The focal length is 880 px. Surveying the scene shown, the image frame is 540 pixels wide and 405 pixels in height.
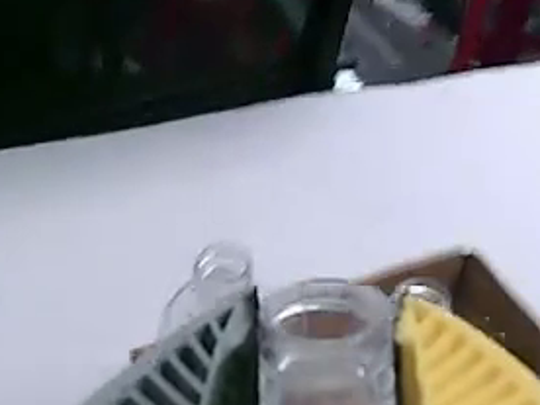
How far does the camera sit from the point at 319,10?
737 mm

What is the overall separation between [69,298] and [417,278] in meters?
0.168

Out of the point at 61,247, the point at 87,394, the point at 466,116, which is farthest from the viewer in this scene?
the point at 466,116

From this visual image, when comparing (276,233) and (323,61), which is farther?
(323,61)

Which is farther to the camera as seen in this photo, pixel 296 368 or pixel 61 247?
pixel 61 247

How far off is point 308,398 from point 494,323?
0.884ft

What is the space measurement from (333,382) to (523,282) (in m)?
0.348

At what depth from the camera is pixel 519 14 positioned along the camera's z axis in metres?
1.828

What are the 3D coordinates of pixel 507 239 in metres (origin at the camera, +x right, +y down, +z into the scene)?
(0.131, 0.021, 0.480)

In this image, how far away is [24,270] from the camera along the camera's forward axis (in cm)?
44.9

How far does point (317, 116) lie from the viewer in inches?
22.29

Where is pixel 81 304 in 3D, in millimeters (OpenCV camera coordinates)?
(-89, 47, 433)

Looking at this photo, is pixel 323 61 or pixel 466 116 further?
pixel 323 61

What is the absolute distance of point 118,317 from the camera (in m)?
0.427

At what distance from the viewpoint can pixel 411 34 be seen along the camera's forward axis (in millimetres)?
2214

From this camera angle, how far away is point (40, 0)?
625 millimetres

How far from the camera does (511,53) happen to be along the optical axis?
1.904 m

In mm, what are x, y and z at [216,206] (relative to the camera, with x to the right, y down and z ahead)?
(-30, 2, 493)

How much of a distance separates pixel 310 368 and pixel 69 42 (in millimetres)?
573

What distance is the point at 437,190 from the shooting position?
20.13 inches

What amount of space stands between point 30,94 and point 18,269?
275 mm

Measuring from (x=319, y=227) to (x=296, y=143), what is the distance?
7.9 centimetres

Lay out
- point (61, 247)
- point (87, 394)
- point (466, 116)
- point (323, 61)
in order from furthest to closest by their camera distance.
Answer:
1. point (323, 61)
2. point (466, 116)
3. point (61, 247)
4. point (87, 394)
